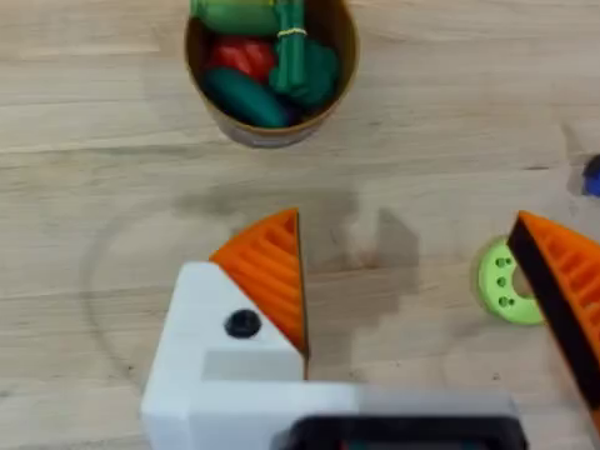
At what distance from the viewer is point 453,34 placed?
1.310 ft

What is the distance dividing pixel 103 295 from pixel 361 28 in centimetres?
34.2

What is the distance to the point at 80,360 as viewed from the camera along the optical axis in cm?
45.7

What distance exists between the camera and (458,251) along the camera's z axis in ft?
1.536

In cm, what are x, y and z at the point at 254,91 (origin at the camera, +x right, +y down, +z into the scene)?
(-3.2, -9.2, 31.5)

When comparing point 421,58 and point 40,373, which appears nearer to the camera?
point 421,58

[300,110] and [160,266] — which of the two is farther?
[160,266]

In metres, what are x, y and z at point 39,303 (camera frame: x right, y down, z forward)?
(-0.250, 0.075, 0.433)

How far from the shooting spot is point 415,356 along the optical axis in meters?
0.504

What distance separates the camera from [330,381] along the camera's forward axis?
1.647ft

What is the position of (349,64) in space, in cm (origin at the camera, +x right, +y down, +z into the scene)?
(3.4, -11.2, 32.0)

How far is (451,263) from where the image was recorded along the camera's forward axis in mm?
472

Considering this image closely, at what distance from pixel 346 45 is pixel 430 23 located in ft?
0.366

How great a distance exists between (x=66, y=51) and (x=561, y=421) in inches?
26.17

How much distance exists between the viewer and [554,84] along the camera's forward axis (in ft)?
1.393

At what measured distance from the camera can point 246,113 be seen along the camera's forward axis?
323mm

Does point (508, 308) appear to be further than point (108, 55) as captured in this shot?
Yes

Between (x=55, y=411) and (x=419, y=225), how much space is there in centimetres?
42.4

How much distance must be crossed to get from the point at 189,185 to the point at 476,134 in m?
0.272

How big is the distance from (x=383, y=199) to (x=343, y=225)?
0.046 m

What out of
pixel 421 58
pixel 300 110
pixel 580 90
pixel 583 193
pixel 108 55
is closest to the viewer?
pixel 300 110

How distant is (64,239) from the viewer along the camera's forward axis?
416 mm

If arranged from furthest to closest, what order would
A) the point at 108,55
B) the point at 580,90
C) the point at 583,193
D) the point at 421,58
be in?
1. the point at 583,193
2. the point at 580,90
3. the point at 421,58
4. the point at 108,55
